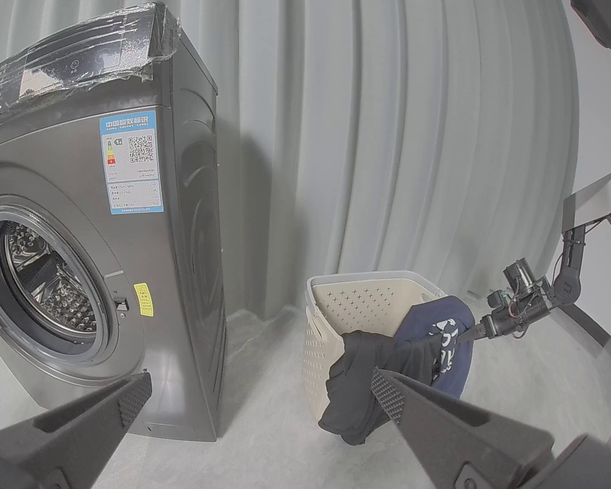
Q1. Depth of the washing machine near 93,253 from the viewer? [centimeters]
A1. Roughly 22.9 centimeters from the viewpoint.

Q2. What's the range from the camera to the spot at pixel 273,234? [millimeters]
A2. 802 millimeters, roughly.

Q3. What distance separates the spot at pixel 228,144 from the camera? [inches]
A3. About 27.6 inches from the camera.

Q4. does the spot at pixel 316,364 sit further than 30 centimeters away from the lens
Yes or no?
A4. yes

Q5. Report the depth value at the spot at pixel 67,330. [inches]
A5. 12.9 inches or so.

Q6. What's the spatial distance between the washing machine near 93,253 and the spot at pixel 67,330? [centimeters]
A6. I get 31.7 centimeters.

